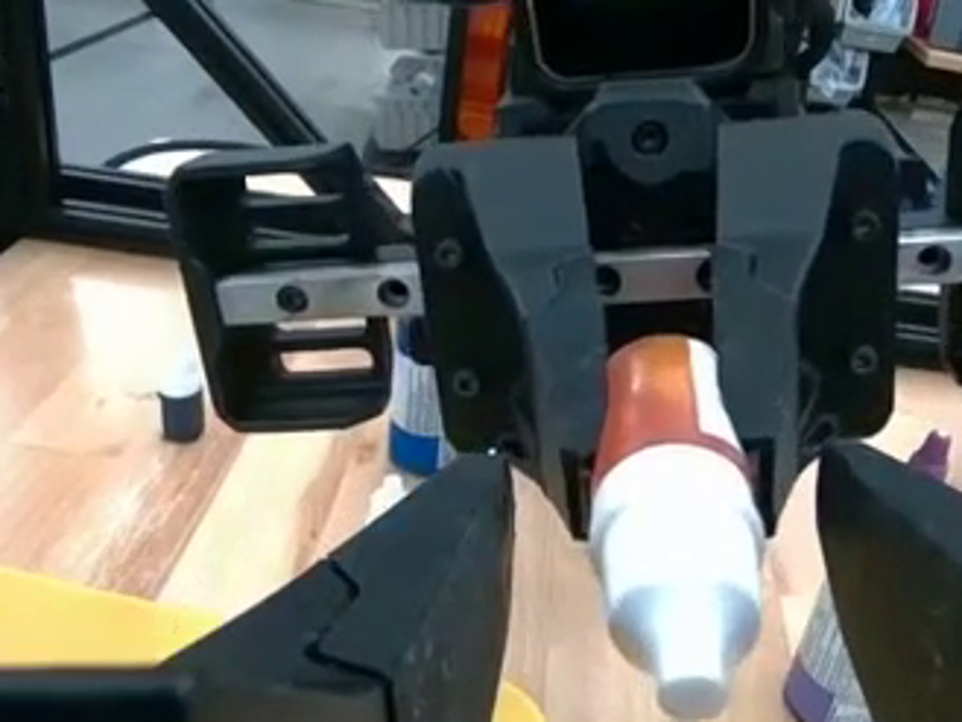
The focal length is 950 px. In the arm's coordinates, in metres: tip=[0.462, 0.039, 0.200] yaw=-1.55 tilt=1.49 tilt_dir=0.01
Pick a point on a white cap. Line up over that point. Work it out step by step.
White cap: pixel (679, 539)
Where the gripper would land: (670, 473)
Error right in the image ~ -0.002 m
Error up in the image ~ -0.023 m
Image right, in the arm's axes = (cos(yaw), sin(yaw)) = (cos(-1.55), sin(-1.55)) = (0.021, -1.000)
Image up, in the arm's axes = (-sin(yaw), cos(yaw)) = (1.000, 0.021)
Move = error right * image right + error up * image up = -0.002 * (0.021, -1.000) + (-0.023) * (1.000, 0.021) = (-0.023, 0.002) m
New position = tip + move = (0.462, 0.039) + (-0.023, 0.002) = (0.439, 0.041) m
Length of the move = sqrt((-0.023)**2 + 0.002**2) = 0.023 m
Lined up before moving (within 0.02 m)? 0.023 >= 0.02, so no
